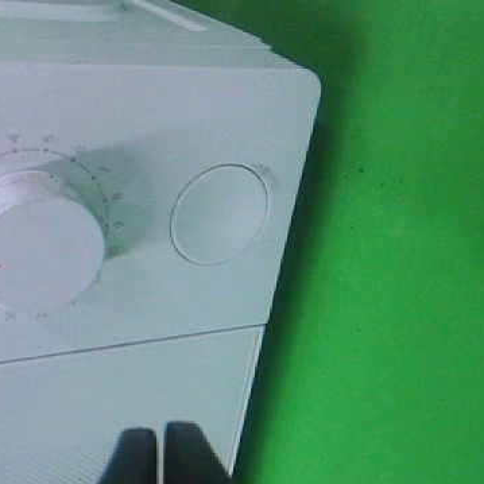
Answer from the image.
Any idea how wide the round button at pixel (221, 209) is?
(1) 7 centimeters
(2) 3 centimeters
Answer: 2
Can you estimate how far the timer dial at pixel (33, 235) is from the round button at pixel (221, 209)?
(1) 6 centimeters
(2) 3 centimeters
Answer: 1
